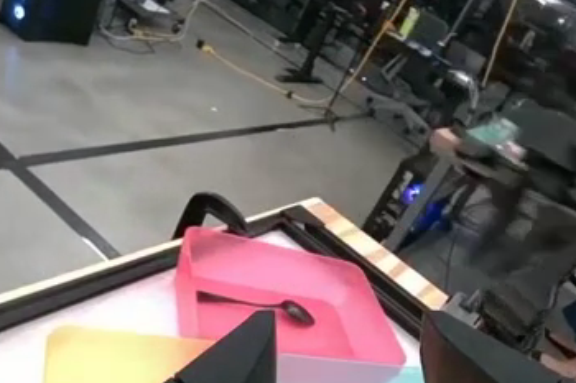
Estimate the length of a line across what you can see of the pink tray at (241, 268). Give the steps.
True size ~ 26.1 cm
Opposite edges: (177, 279), (383, 314)
Size in the image = sqrt((383 - 177)**2 + (314 - 279)**2) = 209 px
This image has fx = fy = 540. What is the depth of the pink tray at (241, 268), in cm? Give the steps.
Distance from the camera = focal length * true size / size in the image = 540 * 26.1 / 209 = 67.4 cm
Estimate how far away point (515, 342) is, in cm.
72.2
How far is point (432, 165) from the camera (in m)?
2.706
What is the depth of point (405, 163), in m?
2.744
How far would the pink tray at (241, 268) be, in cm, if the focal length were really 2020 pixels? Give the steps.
Distance from the camera = focal length * true size / size in the image = 2020 * 26.1 / 209 = 252.3 cm
